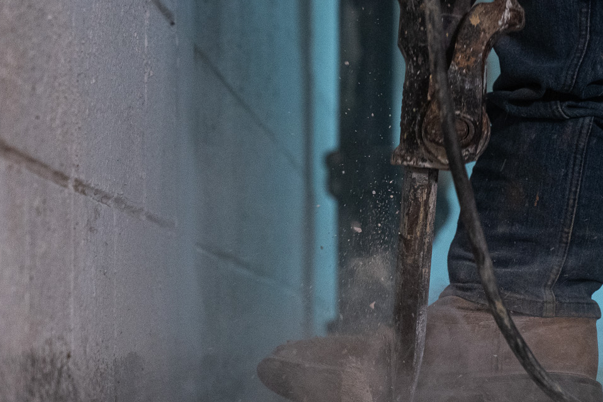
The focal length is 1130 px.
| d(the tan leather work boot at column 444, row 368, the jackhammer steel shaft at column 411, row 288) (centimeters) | 15.6 |
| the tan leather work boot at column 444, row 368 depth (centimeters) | 112.2 |
